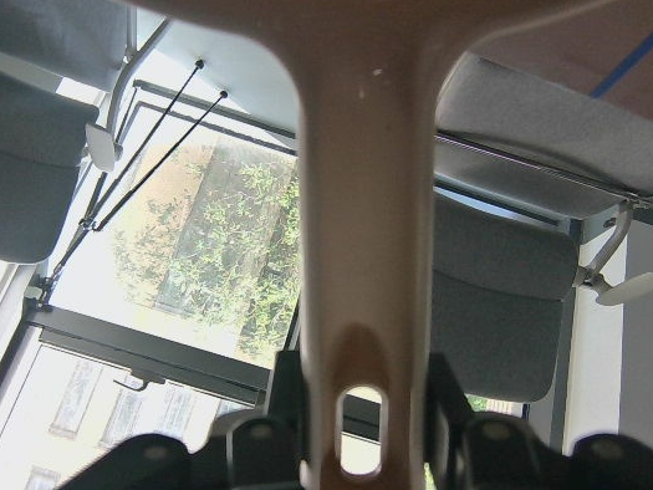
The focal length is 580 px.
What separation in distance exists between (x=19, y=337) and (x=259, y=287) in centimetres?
84.2

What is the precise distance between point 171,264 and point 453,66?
2.074 metres

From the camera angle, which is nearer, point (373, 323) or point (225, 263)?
point (373, 323)

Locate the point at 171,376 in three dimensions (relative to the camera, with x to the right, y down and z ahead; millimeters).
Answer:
(-528, 446, 1943)

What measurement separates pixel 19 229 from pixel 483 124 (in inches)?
39.70

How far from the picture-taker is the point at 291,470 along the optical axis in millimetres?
95

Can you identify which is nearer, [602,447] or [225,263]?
[602,447]

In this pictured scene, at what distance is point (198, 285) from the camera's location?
2124mm

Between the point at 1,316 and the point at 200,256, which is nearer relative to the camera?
the point at 1,316

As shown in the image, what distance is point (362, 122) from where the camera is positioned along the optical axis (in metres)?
0.126

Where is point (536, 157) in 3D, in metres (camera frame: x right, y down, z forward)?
(0.356, -0.149, 0.983)

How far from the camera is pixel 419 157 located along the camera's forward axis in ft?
0.422

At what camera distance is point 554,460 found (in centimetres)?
10.7

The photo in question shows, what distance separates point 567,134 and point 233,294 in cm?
148.6

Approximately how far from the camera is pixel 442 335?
3.578ft

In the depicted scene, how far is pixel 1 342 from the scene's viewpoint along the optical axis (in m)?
1.879

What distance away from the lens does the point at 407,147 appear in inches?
5.02

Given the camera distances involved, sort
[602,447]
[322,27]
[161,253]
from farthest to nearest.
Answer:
[161,253]
[322,27]
[602,447]

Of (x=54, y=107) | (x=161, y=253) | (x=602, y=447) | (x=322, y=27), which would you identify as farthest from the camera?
(x=161, y=253)

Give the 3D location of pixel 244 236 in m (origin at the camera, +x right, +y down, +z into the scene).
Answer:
(-0.315, -0.031, 2.203)

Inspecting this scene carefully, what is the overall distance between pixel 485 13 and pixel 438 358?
8.2 cm

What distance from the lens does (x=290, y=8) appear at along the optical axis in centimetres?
12.5

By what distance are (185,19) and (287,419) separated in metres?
0.090
